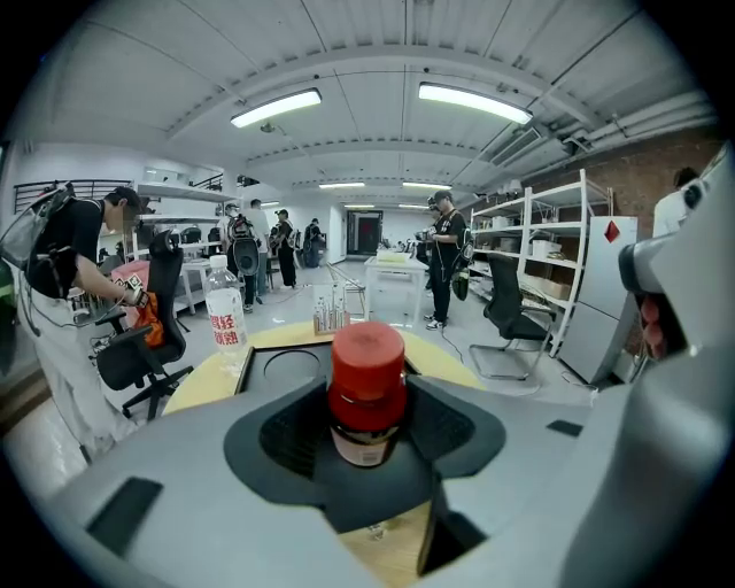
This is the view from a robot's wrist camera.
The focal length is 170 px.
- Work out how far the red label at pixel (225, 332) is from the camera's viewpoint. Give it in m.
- 0.255 m
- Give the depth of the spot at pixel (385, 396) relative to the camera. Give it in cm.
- 7.2 cm
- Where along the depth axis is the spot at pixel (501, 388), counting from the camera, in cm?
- 107.1 cm
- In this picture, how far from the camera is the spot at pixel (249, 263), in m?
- 1.957 m
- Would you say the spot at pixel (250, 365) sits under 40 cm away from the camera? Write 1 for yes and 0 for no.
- 1
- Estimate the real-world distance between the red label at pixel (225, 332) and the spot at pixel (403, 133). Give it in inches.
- 137.5 in
